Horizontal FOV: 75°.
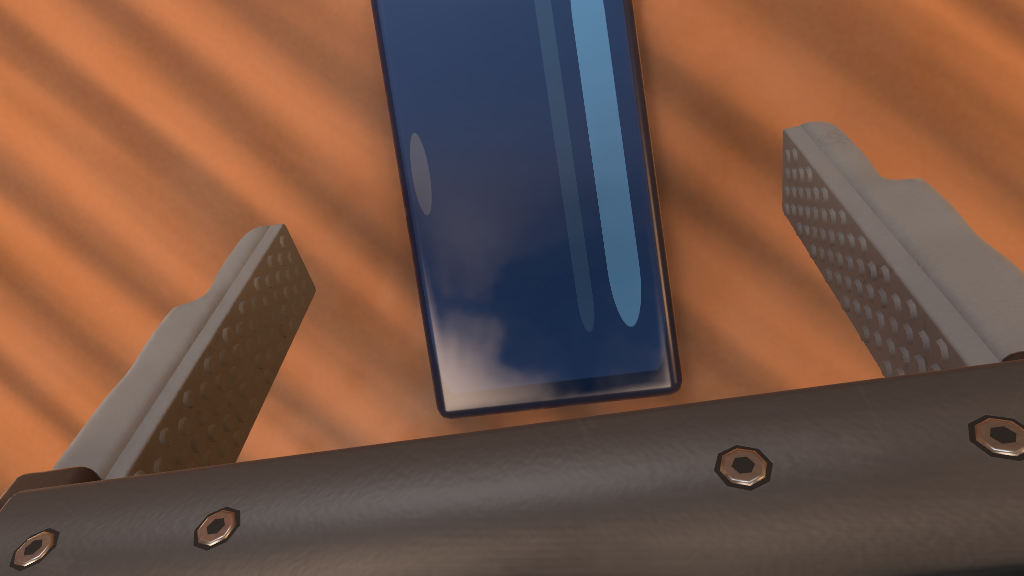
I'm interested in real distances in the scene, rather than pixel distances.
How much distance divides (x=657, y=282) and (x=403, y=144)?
8.3 centimetres

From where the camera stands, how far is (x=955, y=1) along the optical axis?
6.97 inches

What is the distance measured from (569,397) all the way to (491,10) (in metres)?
0.11

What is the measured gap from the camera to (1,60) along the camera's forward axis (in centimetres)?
21.8

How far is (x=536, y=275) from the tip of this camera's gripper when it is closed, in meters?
0.04

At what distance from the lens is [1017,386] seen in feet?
0.19

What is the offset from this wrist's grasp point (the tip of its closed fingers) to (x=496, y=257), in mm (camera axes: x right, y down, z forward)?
(-8, 8, 40)

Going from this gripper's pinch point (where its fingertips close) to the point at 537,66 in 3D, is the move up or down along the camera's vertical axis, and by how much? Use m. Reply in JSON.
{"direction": "up", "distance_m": 0.045}

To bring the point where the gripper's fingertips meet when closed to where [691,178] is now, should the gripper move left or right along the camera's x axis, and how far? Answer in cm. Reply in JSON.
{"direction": "right", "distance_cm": 4.8}

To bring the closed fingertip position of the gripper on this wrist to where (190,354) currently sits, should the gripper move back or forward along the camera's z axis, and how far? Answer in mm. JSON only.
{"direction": "back", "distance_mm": 35}

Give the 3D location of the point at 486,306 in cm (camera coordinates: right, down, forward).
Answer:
(-0.7, 0.5, 19.4)

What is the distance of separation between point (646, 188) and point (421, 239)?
66 mm

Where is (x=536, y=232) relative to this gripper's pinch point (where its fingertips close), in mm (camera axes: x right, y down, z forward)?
(3, 1, 38)

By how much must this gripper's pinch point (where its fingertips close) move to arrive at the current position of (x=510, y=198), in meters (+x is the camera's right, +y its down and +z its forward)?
(-0.004, -0.009, 0.038)

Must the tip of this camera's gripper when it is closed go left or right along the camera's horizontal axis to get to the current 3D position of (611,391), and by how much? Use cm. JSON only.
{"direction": "right", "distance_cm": 2.5}

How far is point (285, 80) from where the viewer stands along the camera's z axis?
205 mm

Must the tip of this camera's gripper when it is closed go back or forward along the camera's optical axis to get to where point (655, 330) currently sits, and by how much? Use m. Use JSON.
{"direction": "forward", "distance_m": 0.036}

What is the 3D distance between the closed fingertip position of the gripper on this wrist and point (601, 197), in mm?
42

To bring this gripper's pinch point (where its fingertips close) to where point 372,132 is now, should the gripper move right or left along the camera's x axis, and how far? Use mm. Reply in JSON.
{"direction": "left", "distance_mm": 46}

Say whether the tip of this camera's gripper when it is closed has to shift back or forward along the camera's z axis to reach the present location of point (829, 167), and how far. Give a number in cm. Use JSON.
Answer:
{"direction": "back", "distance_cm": 3.1}
